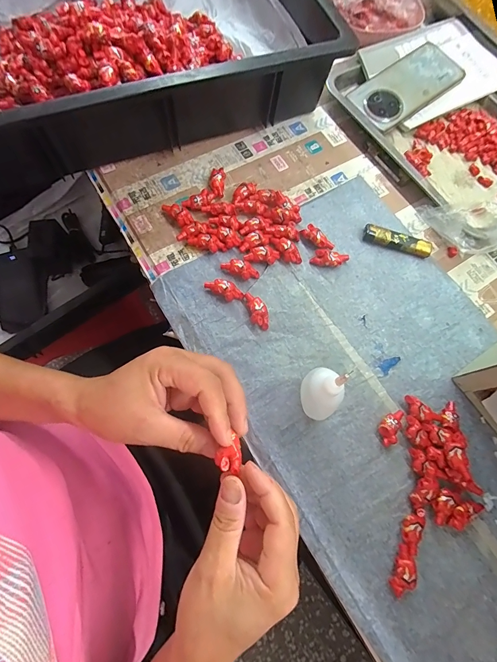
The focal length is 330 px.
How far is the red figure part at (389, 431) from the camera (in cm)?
32.1
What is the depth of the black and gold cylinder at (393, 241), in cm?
38.9
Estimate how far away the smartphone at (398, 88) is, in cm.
44.9
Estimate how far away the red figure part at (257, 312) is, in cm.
34.7
